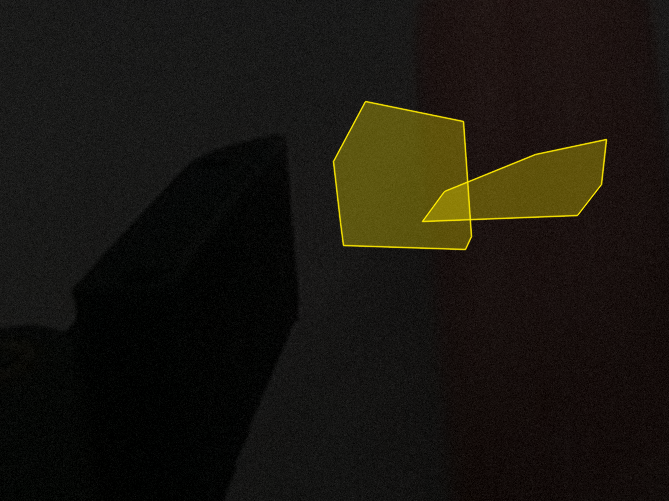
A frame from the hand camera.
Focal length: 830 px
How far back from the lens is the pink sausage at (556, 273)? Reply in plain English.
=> About 9.1 centimetres.
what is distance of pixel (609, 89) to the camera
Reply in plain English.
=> Estimated at 9.1 centimetres.
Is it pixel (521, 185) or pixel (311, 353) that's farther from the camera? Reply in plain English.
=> Pixel (311, 353) is further.
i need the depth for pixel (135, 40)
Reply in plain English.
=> Approximately 15.8 centimetres.
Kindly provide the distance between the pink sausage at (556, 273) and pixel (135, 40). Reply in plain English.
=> It comes to 9.9 centimetres.
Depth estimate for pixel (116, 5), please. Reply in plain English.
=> I'd estimate 15.9 centimetres.
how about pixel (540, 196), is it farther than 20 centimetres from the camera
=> nope
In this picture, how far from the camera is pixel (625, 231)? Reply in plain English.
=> About 9.0 centimetres from the camera.
